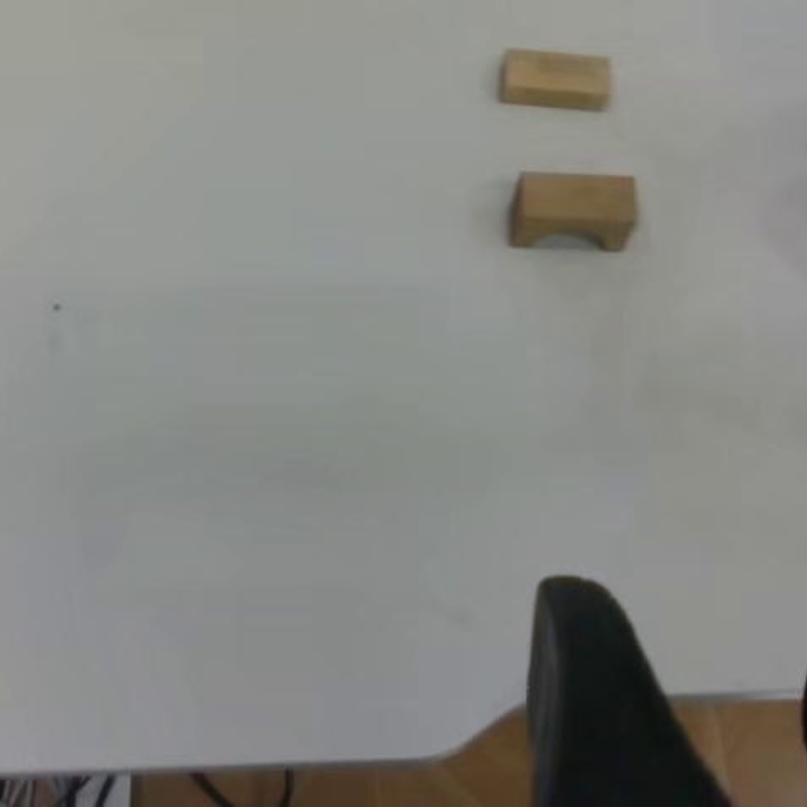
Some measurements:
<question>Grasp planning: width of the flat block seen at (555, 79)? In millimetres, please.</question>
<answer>31 millimeters</answer>
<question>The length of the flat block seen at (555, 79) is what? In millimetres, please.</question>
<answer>64 millimeters</answer>
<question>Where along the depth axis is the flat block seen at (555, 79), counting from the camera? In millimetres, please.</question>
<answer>611 millimeters</answer>
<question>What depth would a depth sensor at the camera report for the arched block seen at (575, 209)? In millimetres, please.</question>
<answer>551 millimeters</answer>
